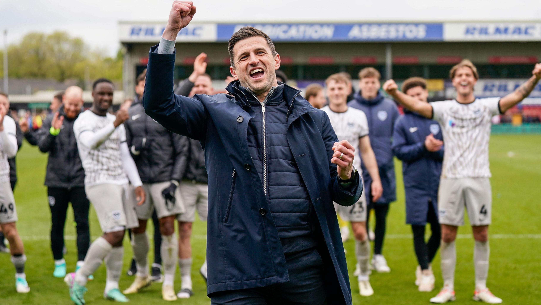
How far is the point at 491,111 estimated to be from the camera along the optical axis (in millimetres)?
5296

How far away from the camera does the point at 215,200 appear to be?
2727 millimetres

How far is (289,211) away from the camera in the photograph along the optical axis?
2706mm

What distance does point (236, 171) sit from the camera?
267 centimetres

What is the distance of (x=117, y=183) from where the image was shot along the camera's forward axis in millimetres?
5353

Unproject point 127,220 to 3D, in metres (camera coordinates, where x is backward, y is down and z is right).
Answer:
(-5.55, 0.69, -1.46)

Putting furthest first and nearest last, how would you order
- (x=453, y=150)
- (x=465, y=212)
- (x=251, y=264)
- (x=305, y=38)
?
(x=305, y=38) → (x=465, y=212) → (x=453, y=150) → (x=251, y=264)

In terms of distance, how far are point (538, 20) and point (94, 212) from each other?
1681 inches

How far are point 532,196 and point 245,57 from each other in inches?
444

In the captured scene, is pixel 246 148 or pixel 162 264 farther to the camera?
pixel 162 264

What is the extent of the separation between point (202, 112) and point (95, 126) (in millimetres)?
2898

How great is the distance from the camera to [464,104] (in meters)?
5.32

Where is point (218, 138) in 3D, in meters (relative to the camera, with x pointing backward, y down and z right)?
(-2.80, -0.07, -0.27)

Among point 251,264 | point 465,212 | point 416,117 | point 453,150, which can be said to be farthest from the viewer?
point 465,212

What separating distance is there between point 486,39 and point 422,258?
42.4 meters

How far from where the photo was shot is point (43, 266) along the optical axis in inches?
276

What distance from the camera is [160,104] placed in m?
2.55

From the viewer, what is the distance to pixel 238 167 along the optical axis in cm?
267

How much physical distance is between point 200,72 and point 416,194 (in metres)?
2.75

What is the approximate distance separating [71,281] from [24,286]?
0.90 metres

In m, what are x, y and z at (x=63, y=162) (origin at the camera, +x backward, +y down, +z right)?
(-6.35, 0.12, -2.42)

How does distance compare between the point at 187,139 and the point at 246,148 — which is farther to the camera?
the point at 187,139

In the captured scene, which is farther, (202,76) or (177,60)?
(177,60)
